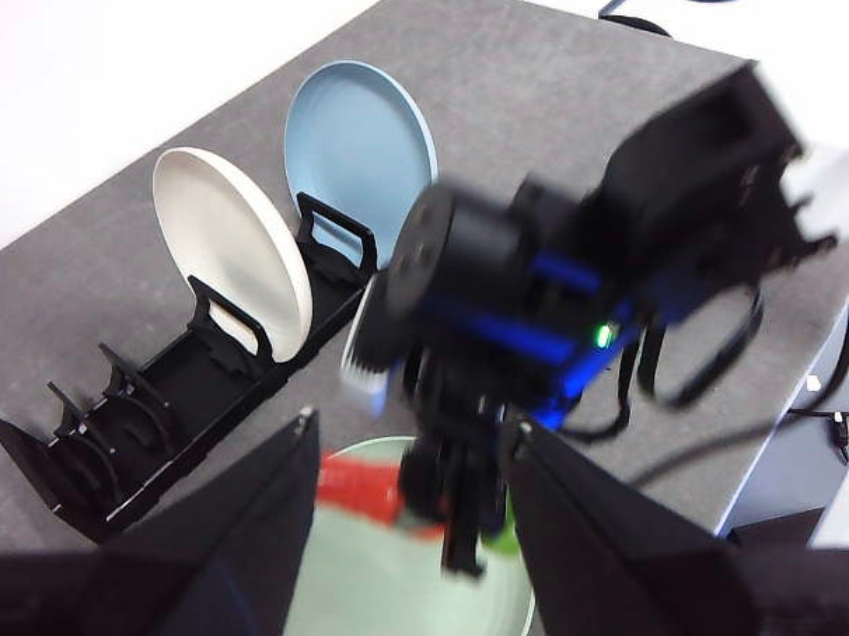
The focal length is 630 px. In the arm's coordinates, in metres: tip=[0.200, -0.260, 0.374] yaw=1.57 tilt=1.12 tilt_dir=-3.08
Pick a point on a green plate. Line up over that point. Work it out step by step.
Green plate: at (370, 579)
Going straight down, the gripper lands: below the image
Error right in the image ≈ -0.076 m
Error up in the image ≈ 0.100 m
Image right, in the arm's axes = (cos(yaw), sin(yaw)) = (cos(1.57), sin(1.57)) = (0.001, 1.000)
Image up, in the arm's axes = (-sin(yaw), cos(yaw)) = (-1.000, 0.001)
Move = error right × image right + error up × image up = -0.076 × (0.001, 1.000) + 0.100 × (-1.000, 0.001) = (-0.100, -0.076) m
New position = tip + move = (0.200, -0.260) + (-0.100, -0.076) = (0.100, -0.336) m
Length of the move = √((-0.100)² + (-0.076)²) = 0.126 m
Lined up before the move (within 0.02 m)? 0.126 ≥ 0.02, so no
